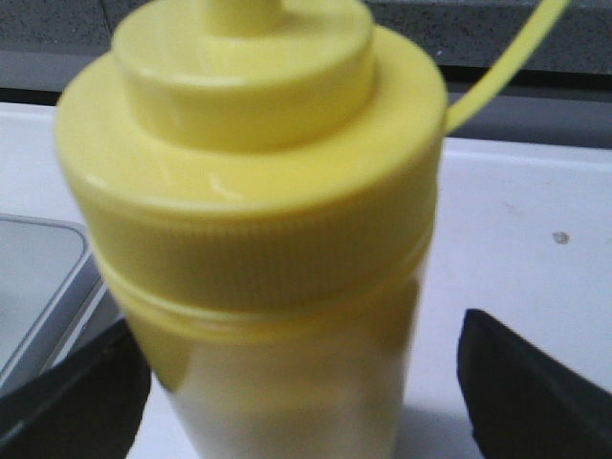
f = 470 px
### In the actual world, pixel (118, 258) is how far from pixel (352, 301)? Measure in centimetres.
3.5 cm

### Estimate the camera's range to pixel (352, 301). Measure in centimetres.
7.4 cm

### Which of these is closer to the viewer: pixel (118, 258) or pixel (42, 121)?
pixel (118, 258)

